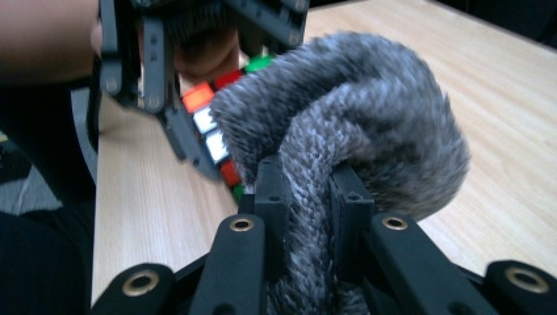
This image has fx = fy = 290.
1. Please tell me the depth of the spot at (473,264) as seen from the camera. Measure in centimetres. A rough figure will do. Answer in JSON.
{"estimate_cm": 20}
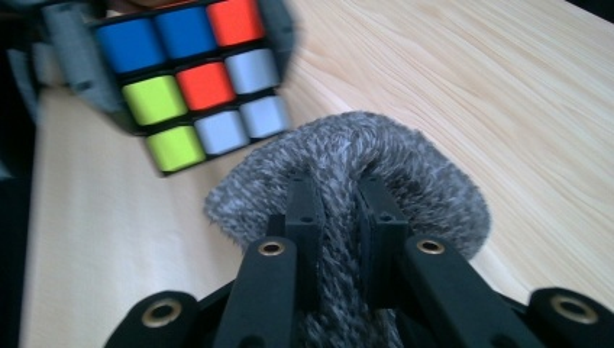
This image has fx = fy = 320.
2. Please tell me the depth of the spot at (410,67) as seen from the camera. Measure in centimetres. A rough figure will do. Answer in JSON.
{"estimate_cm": 31}
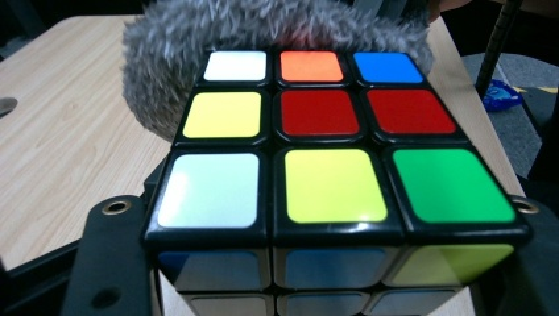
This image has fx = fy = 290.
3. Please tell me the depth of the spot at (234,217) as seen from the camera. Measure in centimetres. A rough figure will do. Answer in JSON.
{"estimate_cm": 6}
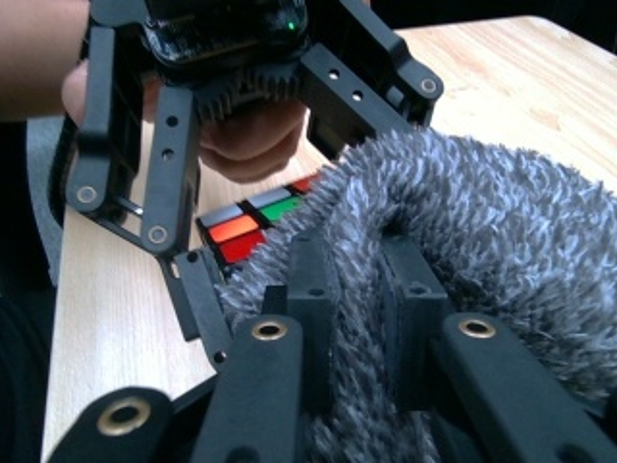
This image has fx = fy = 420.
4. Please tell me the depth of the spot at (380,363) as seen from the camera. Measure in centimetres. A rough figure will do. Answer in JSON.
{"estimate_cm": 8}
